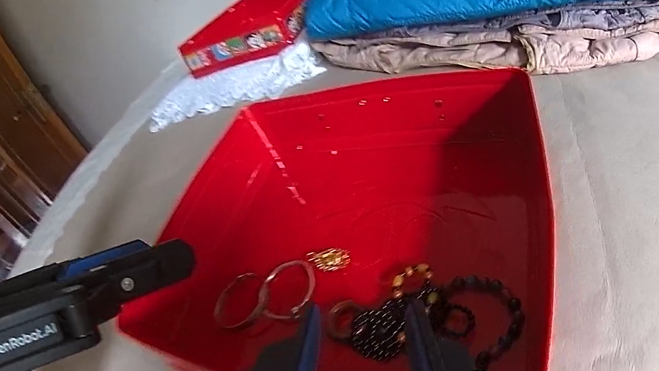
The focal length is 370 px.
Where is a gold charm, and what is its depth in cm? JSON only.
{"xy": [330, 261], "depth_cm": 26.1}
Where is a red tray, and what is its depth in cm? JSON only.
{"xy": [400, 172], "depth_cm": 30.3}
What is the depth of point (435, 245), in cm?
24.8
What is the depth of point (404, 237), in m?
0.261
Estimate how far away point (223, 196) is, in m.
0.308
